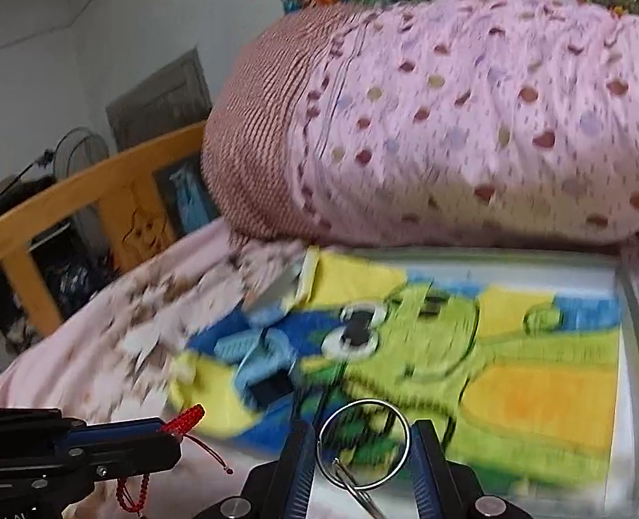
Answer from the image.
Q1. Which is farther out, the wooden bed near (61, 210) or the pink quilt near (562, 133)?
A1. The wooden bed.

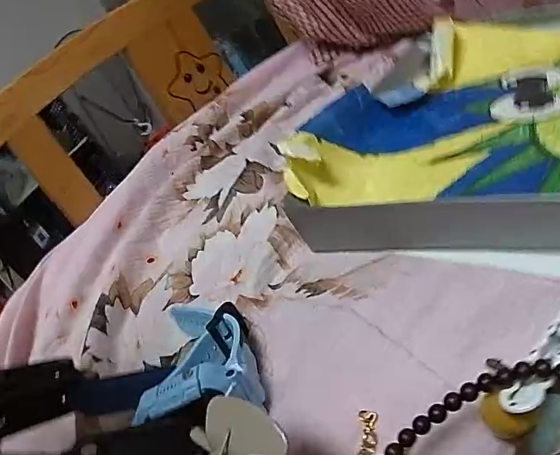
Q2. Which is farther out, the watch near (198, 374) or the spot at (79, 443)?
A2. The watch near (198, 374).

